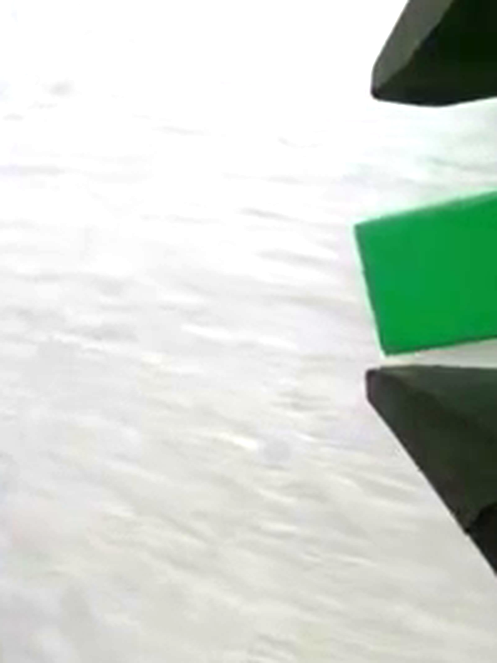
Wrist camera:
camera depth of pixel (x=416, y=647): 8.1 in
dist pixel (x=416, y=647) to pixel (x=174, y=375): 3.7 in
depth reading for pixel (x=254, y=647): 8.9 in
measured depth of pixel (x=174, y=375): 8.5 in
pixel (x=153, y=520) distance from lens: 9.0 in
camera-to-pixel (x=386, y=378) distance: 3.8 in
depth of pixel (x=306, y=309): 7.8 in
